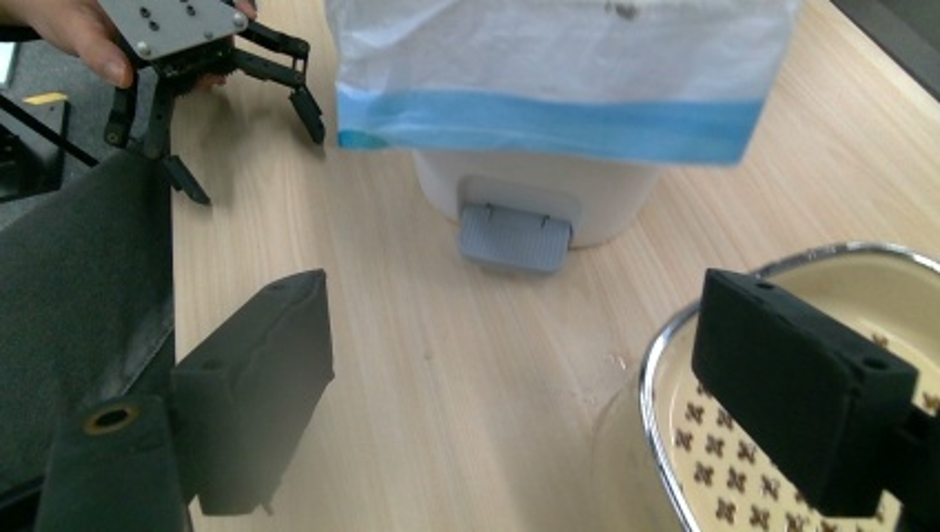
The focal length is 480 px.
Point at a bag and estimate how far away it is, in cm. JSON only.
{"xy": [588, 78], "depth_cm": 14.5}
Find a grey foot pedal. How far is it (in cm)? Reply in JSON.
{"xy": [513, 238], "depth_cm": 30.0}
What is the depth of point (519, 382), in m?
0.288
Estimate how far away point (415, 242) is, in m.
0.334
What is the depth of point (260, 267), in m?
0.327
